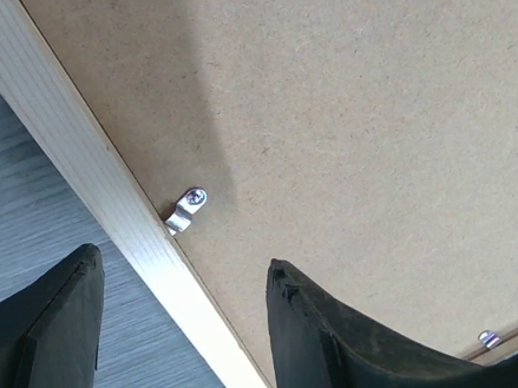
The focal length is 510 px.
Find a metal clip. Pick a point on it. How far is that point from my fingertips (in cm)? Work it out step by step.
Where the fingertips would meet: at (187, 266), depth ~ 14.9 cm
Metal clip: at (192, 201), depth ~ 17.4 cm
Ahead = object depth - fingertip depth = 17.4 - 14.9 = 2.5 cm
Right of the fingertips ~ 0.1 cm
Down from the fingertips ~ -1.9 cm
Distance = sqrt(ahead**2 + right**2 + down**2) = sqrt(2.5**2 + 0.1**2 + (-1.9)**2) = 3.1 cm
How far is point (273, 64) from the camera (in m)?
0.154
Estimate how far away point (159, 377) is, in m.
0.232
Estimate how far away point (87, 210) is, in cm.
17.0
